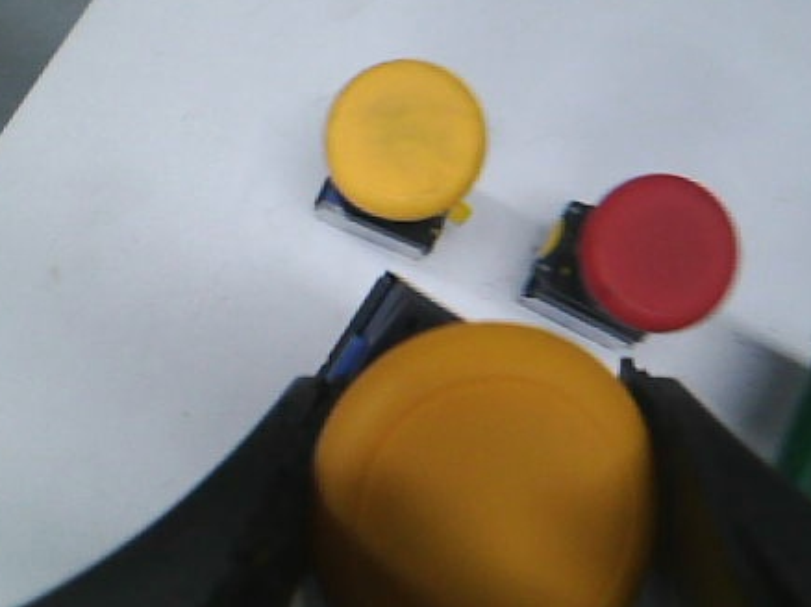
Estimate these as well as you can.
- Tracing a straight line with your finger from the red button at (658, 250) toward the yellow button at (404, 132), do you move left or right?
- left
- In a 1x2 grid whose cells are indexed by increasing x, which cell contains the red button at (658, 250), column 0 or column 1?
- column 1
